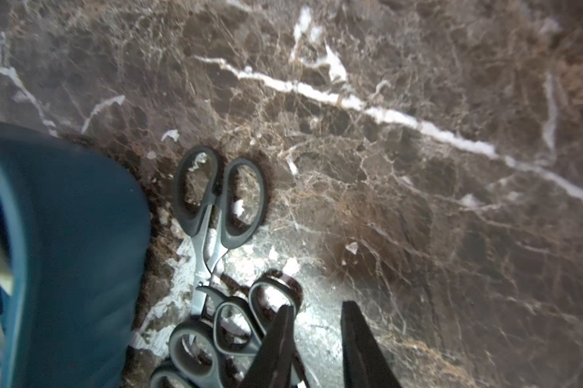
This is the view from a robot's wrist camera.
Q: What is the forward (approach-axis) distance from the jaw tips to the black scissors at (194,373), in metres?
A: roughly 0.010 m
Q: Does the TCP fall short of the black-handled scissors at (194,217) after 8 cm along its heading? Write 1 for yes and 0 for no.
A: 0
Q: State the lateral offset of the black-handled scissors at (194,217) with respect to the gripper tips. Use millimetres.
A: 72 mm to the left
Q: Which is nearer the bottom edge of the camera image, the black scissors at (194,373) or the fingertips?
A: the black scissors at (194,373)
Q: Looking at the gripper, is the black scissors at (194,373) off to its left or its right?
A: left
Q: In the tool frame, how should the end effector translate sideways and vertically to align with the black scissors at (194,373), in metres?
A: 0.072 m to the left, 0.064 m down
